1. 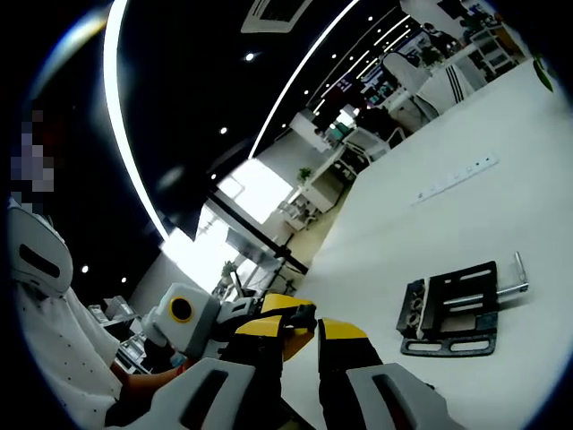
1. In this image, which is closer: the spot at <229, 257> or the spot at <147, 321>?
spot at <147, 321>
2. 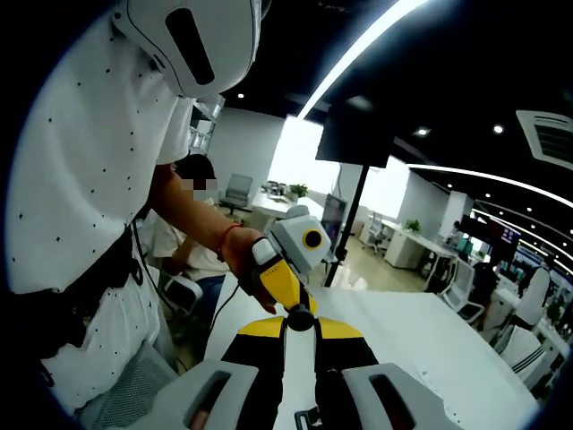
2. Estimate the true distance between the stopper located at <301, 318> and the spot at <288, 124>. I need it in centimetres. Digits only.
456
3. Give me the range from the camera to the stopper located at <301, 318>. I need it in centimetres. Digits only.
11
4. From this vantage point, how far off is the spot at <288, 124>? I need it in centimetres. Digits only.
394
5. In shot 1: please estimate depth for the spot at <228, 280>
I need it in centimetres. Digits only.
290
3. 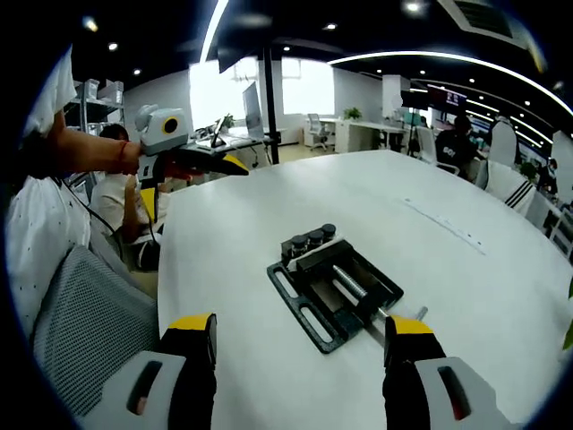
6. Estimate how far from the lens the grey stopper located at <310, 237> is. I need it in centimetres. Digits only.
25
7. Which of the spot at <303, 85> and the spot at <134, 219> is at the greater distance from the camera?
spot at <303, 85>
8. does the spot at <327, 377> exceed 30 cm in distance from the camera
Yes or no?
No.
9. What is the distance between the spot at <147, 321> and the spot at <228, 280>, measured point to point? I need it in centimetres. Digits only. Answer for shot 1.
301
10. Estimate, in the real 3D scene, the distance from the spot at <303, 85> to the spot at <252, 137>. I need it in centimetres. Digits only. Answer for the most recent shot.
462
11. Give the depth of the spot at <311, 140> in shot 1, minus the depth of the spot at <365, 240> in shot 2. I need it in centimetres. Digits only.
102
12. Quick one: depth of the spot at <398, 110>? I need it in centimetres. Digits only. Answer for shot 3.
329
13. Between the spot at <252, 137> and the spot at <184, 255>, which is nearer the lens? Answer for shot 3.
spot at <184, 255>
